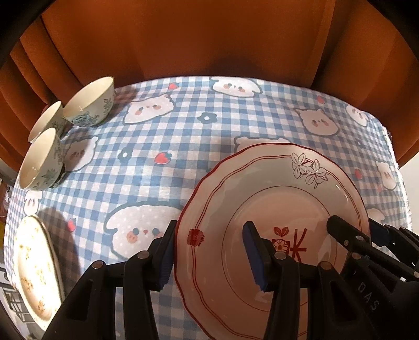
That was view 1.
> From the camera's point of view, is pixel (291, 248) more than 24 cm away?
No
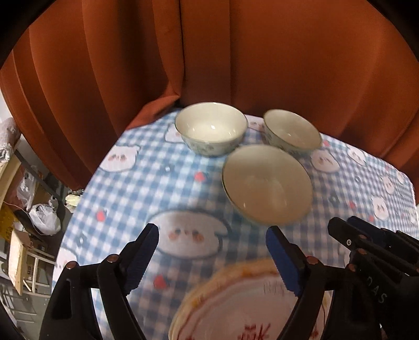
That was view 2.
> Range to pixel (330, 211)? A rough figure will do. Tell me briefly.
Maybe 24 cm.
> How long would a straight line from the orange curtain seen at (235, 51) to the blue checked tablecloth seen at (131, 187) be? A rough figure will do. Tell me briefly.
~34 cm
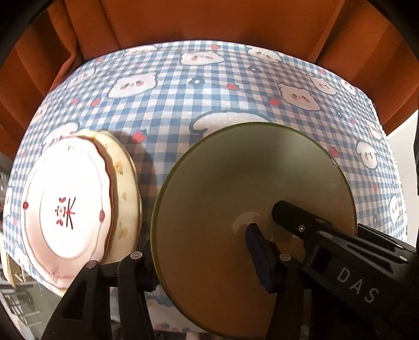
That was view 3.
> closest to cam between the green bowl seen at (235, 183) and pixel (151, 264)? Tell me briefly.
Pixel (151, 264), I think.
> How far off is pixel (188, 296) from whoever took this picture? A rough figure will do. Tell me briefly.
Somewhere near 7 cm.
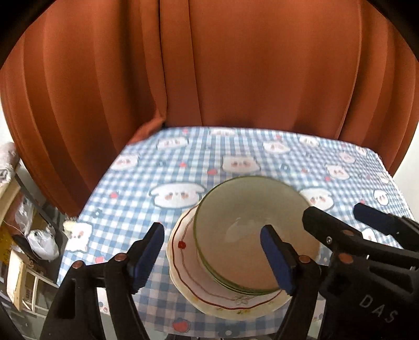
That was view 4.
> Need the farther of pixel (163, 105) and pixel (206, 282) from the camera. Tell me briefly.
Farther: pixel (163, 105)
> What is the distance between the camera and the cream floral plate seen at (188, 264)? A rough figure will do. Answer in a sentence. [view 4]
The camera is 19 cm from the cream floral plate seen at (188, 264).
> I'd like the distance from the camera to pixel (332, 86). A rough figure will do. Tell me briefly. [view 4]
38 cm or so.
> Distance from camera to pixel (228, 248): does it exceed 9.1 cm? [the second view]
Yes
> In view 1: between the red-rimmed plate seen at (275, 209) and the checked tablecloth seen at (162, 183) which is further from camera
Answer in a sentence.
The checked tablecloth is more distant.
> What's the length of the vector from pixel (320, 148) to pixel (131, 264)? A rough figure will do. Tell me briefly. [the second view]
45 cm
